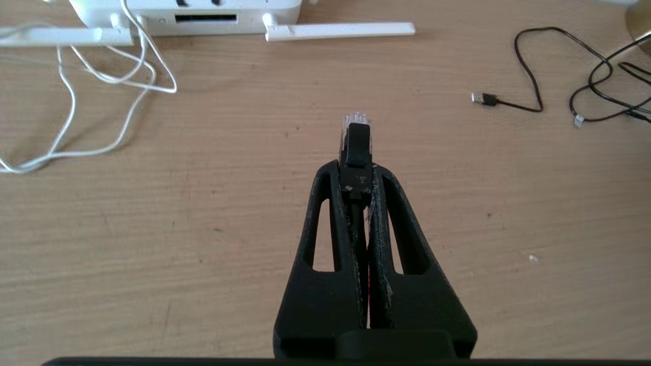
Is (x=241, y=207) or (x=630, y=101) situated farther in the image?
(x=630, y=101)

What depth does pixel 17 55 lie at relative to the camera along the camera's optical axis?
287 mm

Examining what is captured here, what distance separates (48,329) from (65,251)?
0.055 m

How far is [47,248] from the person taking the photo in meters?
0.248

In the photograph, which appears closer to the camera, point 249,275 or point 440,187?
point 249,275

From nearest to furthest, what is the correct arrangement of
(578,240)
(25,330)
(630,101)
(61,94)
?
(25,330), (61,94), (578,240), (630,101)

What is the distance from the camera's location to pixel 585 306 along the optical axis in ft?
1.117

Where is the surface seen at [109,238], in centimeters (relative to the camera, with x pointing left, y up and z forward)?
(17.1, -4.0, 26.0)

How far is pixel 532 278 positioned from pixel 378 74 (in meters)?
0.276

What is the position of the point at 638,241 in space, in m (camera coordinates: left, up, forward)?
(-0.375, -0.063, 0.391)

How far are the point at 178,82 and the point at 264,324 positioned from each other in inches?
9.34

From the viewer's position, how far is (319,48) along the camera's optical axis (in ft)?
1.219

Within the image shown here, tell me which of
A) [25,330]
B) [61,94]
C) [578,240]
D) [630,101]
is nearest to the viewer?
[25,330]

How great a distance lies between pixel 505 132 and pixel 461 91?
0.242 feet

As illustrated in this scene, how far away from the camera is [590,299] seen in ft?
1.133

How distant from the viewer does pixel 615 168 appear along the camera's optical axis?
0.425 meters

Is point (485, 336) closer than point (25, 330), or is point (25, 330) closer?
point (25, 330)

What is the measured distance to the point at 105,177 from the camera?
273 millimetres

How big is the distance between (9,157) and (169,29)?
17.1cm

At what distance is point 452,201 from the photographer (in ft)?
1.144

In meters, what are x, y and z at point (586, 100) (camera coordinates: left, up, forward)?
(-0.361, 0.122, 0.450)

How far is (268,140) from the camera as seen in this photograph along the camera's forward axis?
12.59 inches

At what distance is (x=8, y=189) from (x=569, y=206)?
55.0cm
